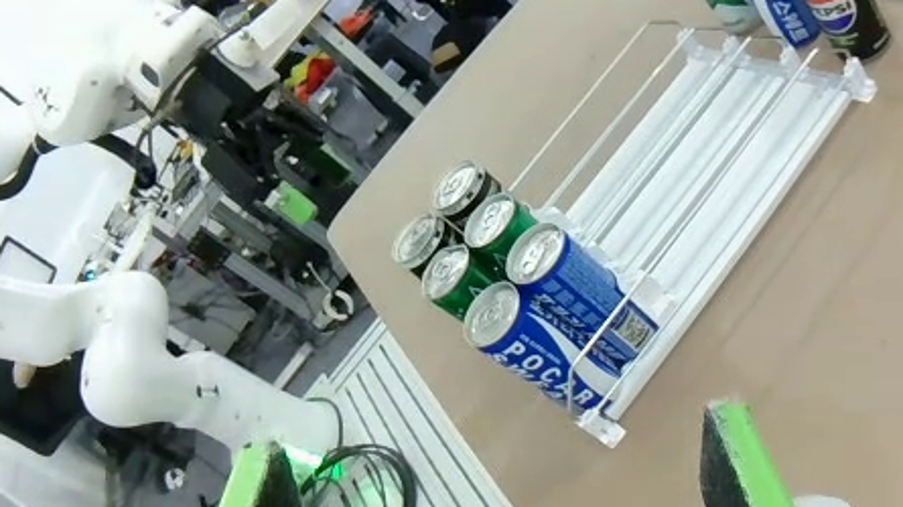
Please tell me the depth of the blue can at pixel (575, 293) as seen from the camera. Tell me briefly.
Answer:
Approximately 522 mm.
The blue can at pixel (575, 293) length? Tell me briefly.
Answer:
Estimated 131 mm.
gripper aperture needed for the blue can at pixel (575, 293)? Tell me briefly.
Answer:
Roughly 55 mm.
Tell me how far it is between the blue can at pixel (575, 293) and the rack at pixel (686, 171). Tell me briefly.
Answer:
Close to 217 mm.
